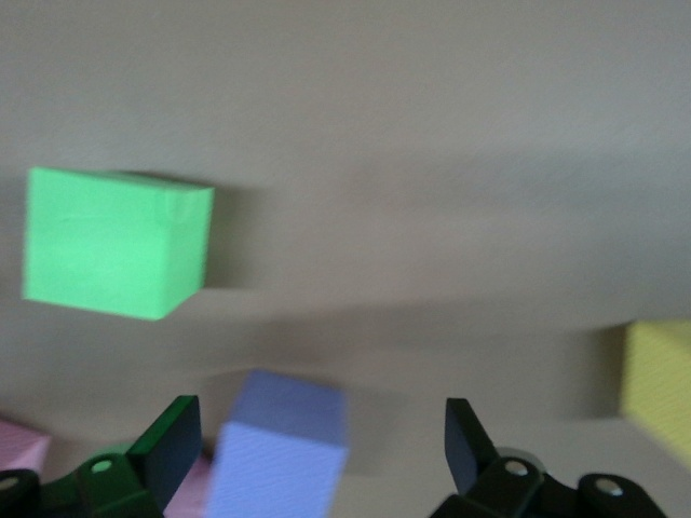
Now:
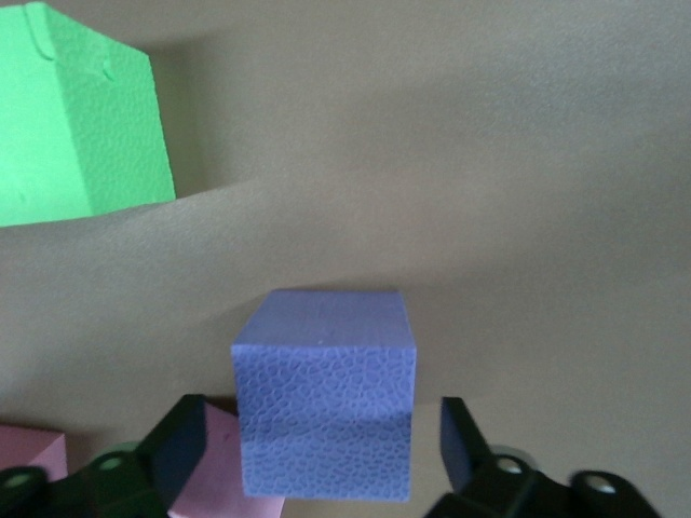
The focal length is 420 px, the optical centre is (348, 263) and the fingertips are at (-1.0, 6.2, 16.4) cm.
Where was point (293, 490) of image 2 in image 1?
out of view
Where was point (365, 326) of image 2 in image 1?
[315, 423]
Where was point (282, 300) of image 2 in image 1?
[261, 382]
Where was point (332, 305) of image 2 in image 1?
[294, 396]
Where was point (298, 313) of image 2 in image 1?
[271, 399]
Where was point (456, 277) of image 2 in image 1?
[381, 388]
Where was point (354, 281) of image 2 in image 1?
[311, 373]
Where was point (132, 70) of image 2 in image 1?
[201, 206]
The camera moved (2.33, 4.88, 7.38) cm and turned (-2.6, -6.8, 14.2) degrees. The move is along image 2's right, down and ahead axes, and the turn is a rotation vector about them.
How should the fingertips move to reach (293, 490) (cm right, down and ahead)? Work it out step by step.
Same point in image 1: out of view, so can't triangulate
Depth ~ 14.6 cm
Right of the camera = (x - centre x) * depth / focal length = (293 - 348) * 14.6 / 420 = -1.9 cm
Down from the camera = (y - centre y) * depth / focal length = (490 - 263) * 14.6 / 420 = 7.9 cm
Offset = (right, down, depth) - fingertips = (-1.9, 7.9, 14.6) - (-1.0, 6.2, 16.4) = (-0.9, 1.7, -1.8) cm
Between the fingers? maybe
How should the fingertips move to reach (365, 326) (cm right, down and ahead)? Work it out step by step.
Same point in image 1: (315, 423)
Lens distortion: small
Corrected for the turn = (315, 423) rotated by (2.6, 6.8, -14.2) degrees = (402, 399)
Disparity in y = 399 - 326 = 73 px
Pixels from centre = 399 - 263 = 136 px
Depth = (focal length * move down - pixels from centre * move ahead) / disparity = (420 * 4.88 - 136 * 7.38) / 73 = (2049.6 - 1003.68) / 73 = 1045.92 / 73 = 14.3 cm
Right of the camera = (x - centre x) * depth / focal length = (365 - 348) * 14.3 / 420 = 0.6 cm
Down from the camera = (y - centre y) * depth / focal length = (326 - 263) * 14.3 / 420 = 2.1 cm
Offset = (right, down, depth) - fingertips = (0.6, 2.1, 14.3) - (-1.0, 6.2, 16.4) = (1.6, -4.1, -2.1) cm
Between the fingers? no
